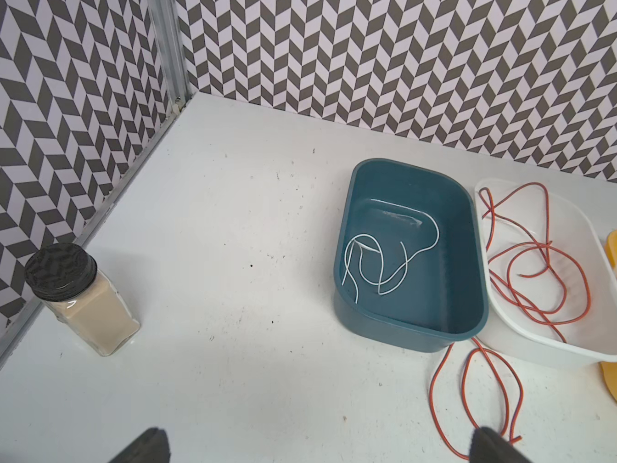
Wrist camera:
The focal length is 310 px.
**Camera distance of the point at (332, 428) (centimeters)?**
28.3 cm.

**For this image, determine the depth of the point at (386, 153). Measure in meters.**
0.622 m.

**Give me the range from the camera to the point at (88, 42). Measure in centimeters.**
43.4 cm.

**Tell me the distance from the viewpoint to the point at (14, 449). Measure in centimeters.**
23.9 cm.

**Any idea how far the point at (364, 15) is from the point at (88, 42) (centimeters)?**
42.3 cm.

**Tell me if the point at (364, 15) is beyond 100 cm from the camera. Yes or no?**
No.

